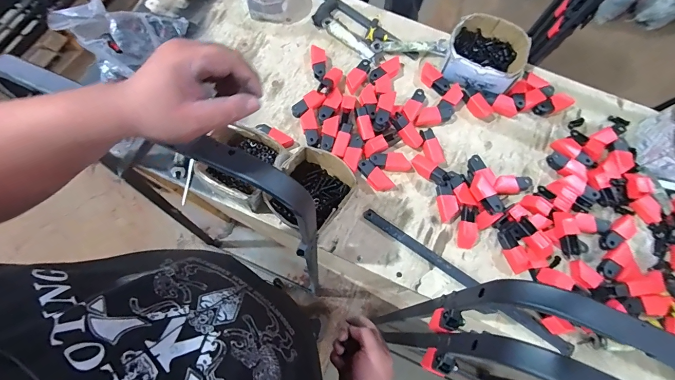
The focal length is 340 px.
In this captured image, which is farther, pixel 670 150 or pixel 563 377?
pixel 670 150

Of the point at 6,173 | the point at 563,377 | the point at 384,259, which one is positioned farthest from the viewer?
the point at 384,259

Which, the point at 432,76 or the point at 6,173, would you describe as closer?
the point at 6,173

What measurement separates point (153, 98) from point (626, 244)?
0.90m

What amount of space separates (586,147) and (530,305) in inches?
22.11

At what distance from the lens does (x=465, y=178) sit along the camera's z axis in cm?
72.3

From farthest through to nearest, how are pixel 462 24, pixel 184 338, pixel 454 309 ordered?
pixel 462 24
pixel 454 309
pixel 184 338

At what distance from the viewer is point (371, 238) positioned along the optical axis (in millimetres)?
703

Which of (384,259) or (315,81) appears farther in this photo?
(315,81)

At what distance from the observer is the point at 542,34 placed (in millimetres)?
887

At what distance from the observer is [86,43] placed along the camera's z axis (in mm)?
686

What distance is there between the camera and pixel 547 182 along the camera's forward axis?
75.4 cm

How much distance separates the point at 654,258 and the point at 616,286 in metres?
0.17

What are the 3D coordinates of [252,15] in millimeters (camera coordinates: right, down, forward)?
(-216, -444, 856)

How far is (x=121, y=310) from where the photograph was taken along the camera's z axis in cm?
25.6

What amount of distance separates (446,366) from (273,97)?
2.107 ft

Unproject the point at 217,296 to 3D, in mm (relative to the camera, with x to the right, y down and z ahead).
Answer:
(-118, 104, 328)

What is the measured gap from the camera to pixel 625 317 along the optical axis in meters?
0.36

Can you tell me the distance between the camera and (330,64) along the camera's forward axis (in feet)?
2.65

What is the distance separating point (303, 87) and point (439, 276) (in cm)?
52.0

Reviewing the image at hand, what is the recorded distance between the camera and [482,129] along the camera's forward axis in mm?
796

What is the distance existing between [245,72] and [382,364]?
1.375 feet

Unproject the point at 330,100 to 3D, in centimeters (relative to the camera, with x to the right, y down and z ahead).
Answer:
(-1.7, -20.1, 76.0)
